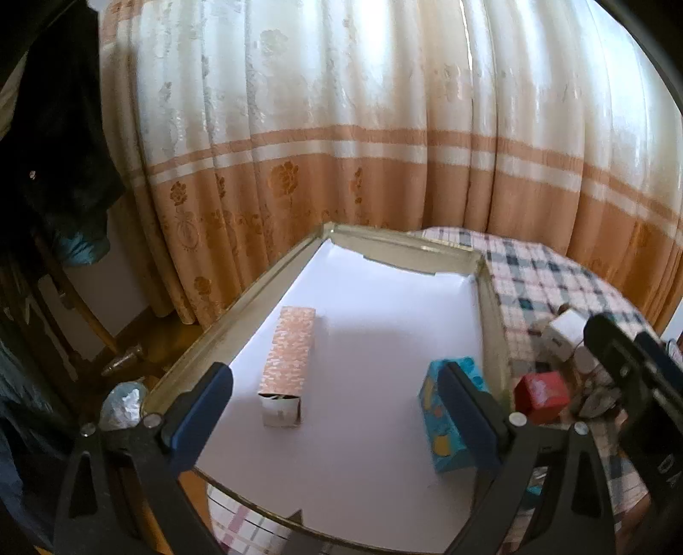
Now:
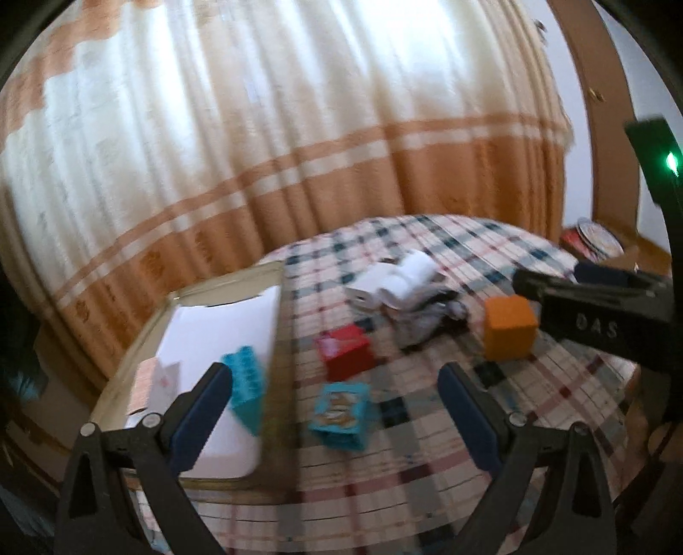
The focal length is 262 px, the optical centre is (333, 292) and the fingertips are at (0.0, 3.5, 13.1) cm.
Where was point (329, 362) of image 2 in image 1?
[537, 410]
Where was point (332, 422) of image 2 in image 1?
[536, 483]
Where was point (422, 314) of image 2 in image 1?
[609, 394]
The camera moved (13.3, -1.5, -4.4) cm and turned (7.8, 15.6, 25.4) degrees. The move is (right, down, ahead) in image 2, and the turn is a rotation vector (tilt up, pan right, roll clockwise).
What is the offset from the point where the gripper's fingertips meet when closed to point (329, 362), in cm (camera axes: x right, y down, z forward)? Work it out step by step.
Match in image 1: (537, 410)
Lens distortion: too large to triangulate
Depth ≈ 20.2 cm
Right of the camera = (x − centre x) × depth ÷ focal length = (329 − 333) × 20.2 ÷ 262 = -0.3 cm
Down from the camera = (y − centre y) × depth ÷ focal length = (362 − 292) × 20.2 ÷ 262 = 5.4 cm
Offset = (right, down, depth) − fingertips = (-0.3, 5.4, 20.2) − (0.0, 3.5, 13.1) = (-0.3, 1.9, 7.1) cm
Between the fingers? no
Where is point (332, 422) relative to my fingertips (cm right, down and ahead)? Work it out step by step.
Match in image 1: (536, 483)
Lens distortion: too large to triangulate
Depth ≈ 15.1 cm
Right of the camera ≈ -0.1 cm
Down from the camera ≈ 8.2 cm
Offset = (right, down, depth) − fingertips = (-0.1, 8.2, 15.1) − (0.0, 3.5, 13.1) = (-0.1, 4.7, 2.0) cm
Between the fingers? no
